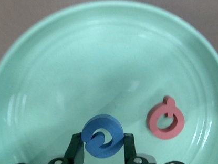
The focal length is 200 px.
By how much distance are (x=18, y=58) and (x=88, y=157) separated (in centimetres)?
10.5

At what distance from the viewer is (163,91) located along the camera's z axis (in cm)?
17.7

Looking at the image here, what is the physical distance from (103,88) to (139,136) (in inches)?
2.20

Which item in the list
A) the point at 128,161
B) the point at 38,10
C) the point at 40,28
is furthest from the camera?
the point at 38,10

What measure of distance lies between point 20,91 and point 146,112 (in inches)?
4.23

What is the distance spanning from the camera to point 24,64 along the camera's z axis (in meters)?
0.159

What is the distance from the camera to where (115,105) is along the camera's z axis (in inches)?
7.03

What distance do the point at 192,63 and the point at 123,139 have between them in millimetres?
83

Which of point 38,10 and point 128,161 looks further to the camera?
point 38,10

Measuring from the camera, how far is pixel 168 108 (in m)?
0.176

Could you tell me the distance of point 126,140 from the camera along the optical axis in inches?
5.81

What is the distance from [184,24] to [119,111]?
9.0 centimetres

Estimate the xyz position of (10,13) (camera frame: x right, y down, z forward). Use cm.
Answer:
(-7.8, -5.4, 16.1)

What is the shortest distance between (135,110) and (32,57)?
9.6 centimetres

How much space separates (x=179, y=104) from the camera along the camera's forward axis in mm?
179

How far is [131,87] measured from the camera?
17.5cm

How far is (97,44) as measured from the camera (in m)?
0.165

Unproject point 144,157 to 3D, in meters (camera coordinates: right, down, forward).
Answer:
(0.021, 0.044, 0.122)

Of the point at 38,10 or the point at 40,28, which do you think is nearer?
the point at 40,28

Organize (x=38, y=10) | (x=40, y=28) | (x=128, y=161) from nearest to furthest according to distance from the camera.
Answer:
(x=128, y=161) → (x=40, y=28) → (x=38, y=10)

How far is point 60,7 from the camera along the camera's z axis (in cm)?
16.2

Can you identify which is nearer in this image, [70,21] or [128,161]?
[128,161]

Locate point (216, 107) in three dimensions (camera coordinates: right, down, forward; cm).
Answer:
(9.1, 2.2, 17.0)
